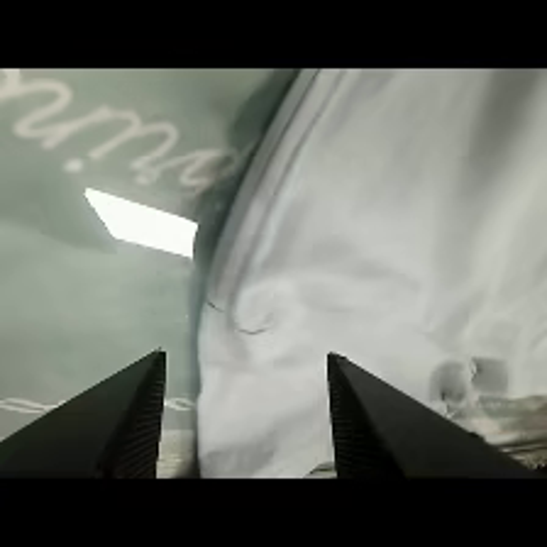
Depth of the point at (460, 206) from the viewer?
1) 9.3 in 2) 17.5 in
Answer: 1
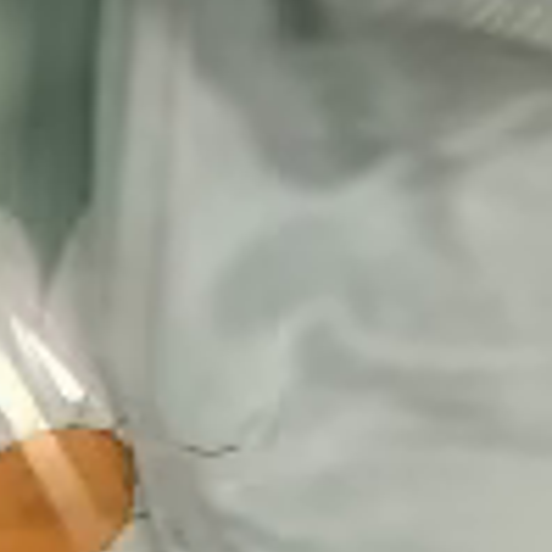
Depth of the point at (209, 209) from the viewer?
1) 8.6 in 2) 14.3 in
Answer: 1
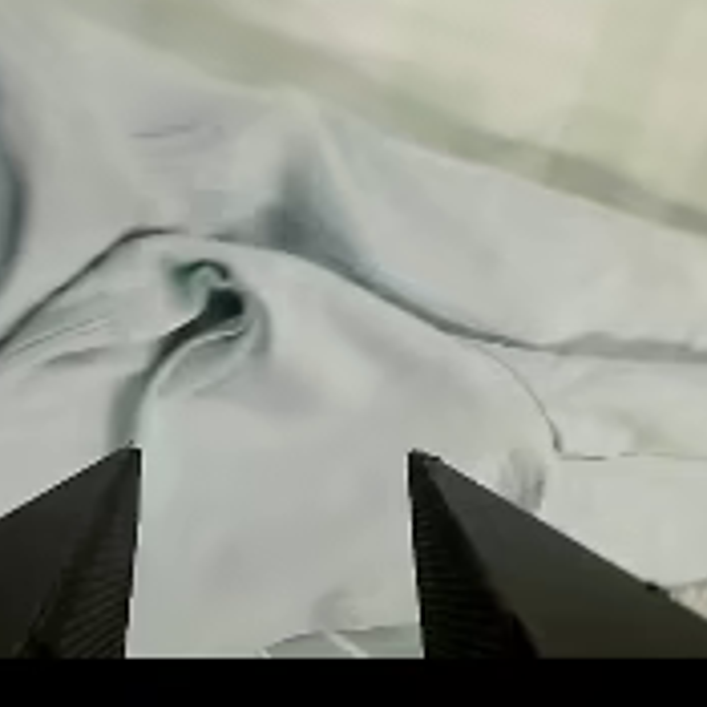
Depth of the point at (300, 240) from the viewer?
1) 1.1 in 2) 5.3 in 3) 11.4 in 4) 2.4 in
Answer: 3
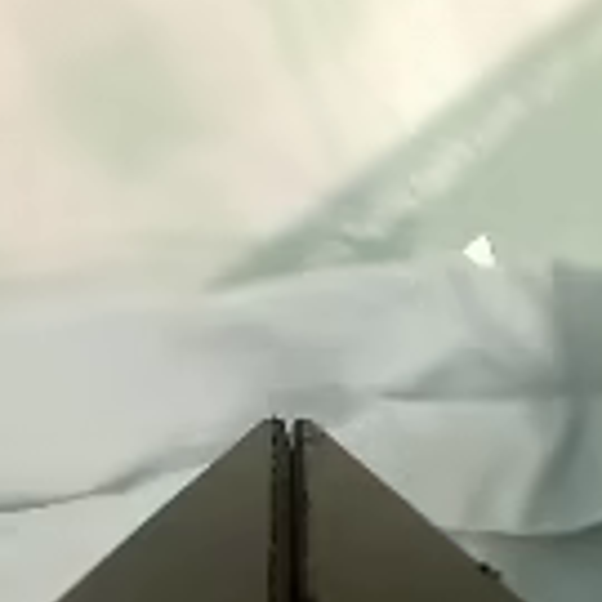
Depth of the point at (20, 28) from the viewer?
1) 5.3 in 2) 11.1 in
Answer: 2
